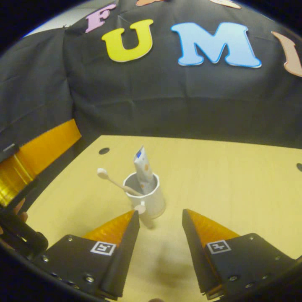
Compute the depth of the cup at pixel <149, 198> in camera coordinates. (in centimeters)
About 24.2 centimeters
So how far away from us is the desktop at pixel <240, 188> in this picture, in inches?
About 12.0 inches
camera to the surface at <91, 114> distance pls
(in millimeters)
About 838 millimeters
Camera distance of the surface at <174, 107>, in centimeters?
About 61.8 centimeters
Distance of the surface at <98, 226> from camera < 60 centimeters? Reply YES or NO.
YES
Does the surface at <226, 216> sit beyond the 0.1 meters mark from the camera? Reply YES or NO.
YES
